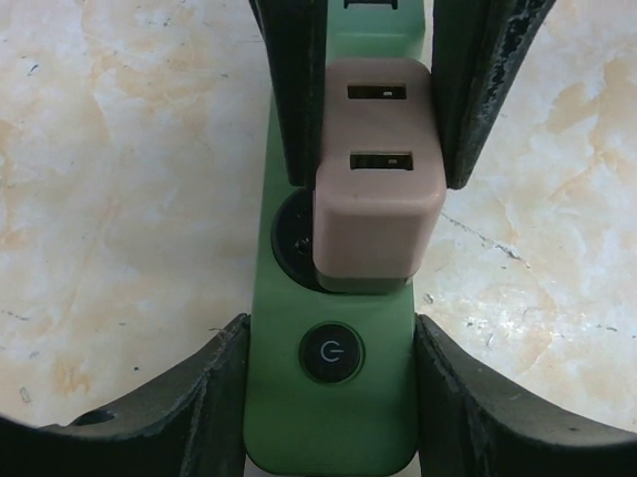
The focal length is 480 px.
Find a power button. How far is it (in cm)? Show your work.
Pixel: (329, 351)
Endpoints: (300, 353), (361, 353)
Size in the image = 361 - 300 = 61 px
Real size ~ 1.6 cm
Depth = focal length * real size / size in the image = 480 * 1.6 / 61 = 12.6 cm
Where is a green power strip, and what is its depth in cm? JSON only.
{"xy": [322, 428], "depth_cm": 12.0}
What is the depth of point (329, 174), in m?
0.09
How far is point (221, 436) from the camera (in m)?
0.09
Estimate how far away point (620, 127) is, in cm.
19.0
